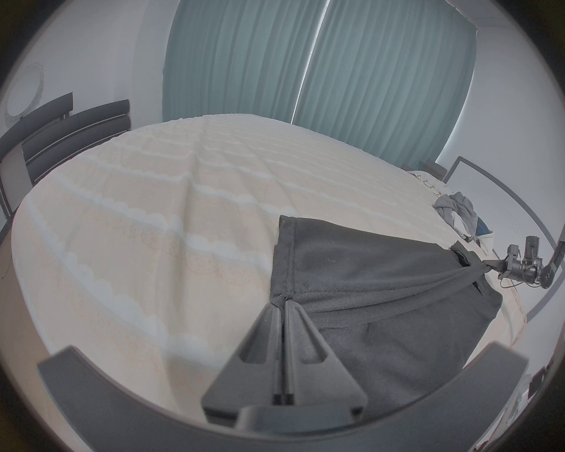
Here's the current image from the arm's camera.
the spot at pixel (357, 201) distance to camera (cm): 27
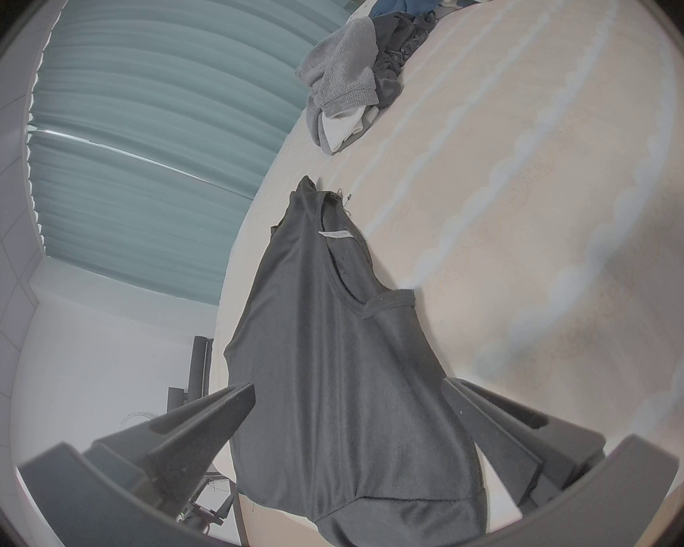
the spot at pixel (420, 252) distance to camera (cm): 15
